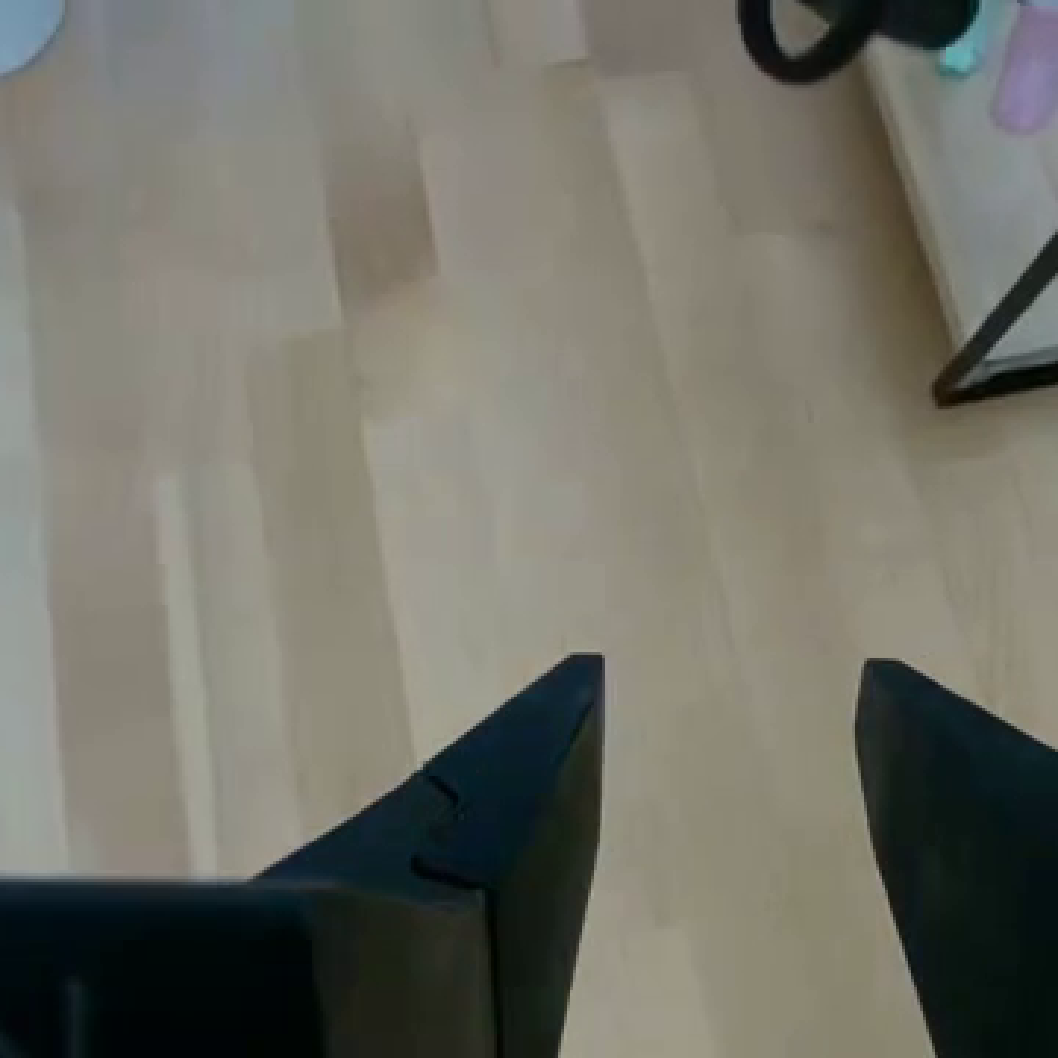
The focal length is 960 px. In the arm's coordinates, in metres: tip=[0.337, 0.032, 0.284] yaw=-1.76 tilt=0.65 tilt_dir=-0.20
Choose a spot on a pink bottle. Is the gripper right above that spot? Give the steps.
Pink bottle: at (1024, 119)
Going straight down, the gripper lands at: (670, 798)
Offset right in the picture ≈ 0.137 m
Offset up in the picture ≈ 0.250 m
Picture right, in the arm's axes = (cos(yaw), sin(yaw)) = (cos(-1.76), sin(-1.76)) = (-0.188, -0.982)
Picture up, in the arm's axes = (-sin(yaw), cos(yaw)) = (0.982, -0.188)
Move = offset right × picture right + offset up × picture up = 0.137 × (-0.188, -0.982) + 0.250 × (0.982, -0.188) = (0.220, -0.182) m
Target = tip + move = (0.337, 0.032) + (0.220, -0.182) = (0.557, -0.150) m
Distance to move = √(0.220² + (-0.182)²) = 0.286 m
Lined up (within 0.02 m)? 0.286 ≥ 0.02, so no
